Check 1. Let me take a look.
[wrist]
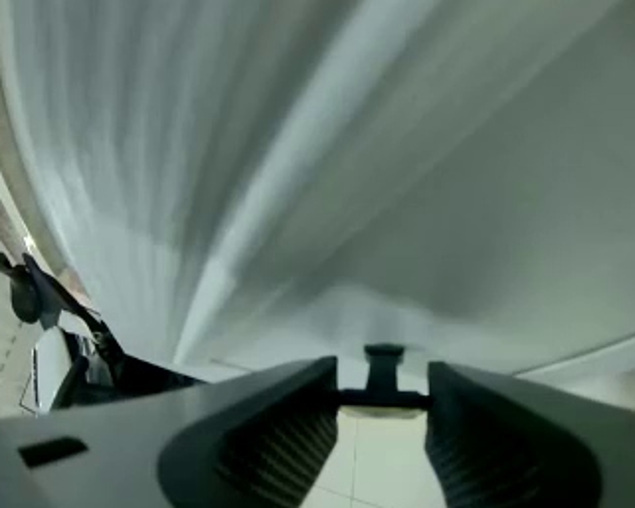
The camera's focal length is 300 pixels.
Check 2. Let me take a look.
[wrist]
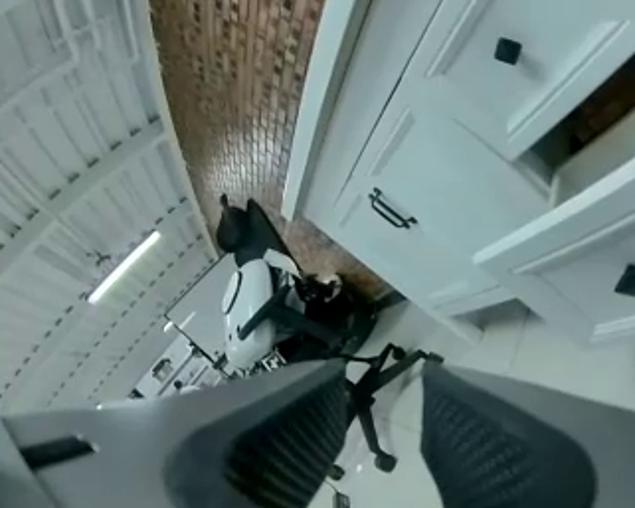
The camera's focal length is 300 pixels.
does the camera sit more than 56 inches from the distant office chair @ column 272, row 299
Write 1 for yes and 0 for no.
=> 0
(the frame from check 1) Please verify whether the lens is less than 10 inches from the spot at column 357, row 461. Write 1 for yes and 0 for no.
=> 0
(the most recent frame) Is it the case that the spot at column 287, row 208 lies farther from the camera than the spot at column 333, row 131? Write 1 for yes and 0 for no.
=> 1
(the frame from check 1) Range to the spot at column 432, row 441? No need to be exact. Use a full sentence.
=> Looking through the camera, the spot at column 432, row 441 is about 4 inches away.
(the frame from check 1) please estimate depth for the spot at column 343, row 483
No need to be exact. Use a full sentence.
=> Measured from the camera, the spot at column 343, row 483 is 24 inches away.
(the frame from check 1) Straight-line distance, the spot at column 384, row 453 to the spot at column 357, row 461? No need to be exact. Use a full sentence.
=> The segment joining the spot at column 384, row 453 and the spot at column 357, row 461 has a length of 3 inches.
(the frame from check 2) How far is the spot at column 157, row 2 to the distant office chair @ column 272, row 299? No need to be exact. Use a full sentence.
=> The vector from the spot at column 157, row 2 to the distant office chair @ column 272, row 299 has a length of 67 inches.
